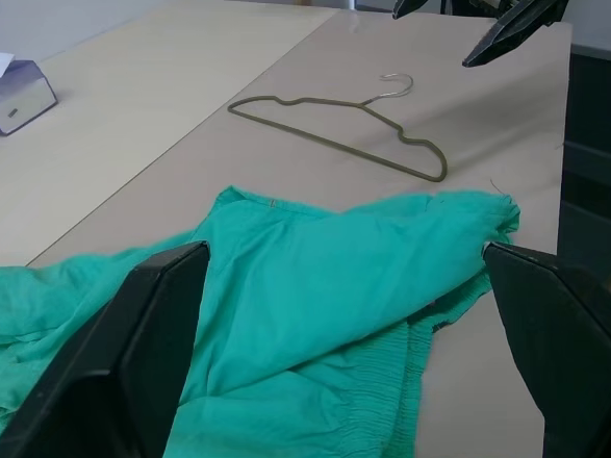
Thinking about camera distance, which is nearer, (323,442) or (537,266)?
(537,266)

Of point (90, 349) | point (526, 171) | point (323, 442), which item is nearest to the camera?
point (90, 349)

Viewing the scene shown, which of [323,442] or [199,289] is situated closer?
[199,289]

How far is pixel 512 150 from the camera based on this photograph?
1.257ft

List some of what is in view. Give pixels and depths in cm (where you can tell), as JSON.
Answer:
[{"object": "hanger", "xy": [339, 129]}, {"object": "shorts", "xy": [319, 296], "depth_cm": 24.1}]

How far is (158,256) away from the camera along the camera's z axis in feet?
0.286

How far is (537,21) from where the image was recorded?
0.265 m

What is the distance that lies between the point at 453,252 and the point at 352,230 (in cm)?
6.4

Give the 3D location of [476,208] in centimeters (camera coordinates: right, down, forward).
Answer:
(11.0, -1.3, 26.2)

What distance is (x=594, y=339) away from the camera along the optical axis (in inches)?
2.53

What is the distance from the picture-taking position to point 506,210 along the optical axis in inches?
10.47

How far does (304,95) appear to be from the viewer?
19.72 inches

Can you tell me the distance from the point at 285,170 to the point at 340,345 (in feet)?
0.662

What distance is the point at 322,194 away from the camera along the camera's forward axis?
1.172ft

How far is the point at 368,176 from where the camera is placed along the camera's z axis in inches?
14.59

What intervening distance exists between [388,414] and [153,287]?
0.560ft

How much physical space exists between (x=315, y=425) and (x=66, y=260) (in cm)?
21.6

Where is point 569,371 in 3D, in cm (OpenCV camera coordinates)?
(4.6, 2.5, 7.0)
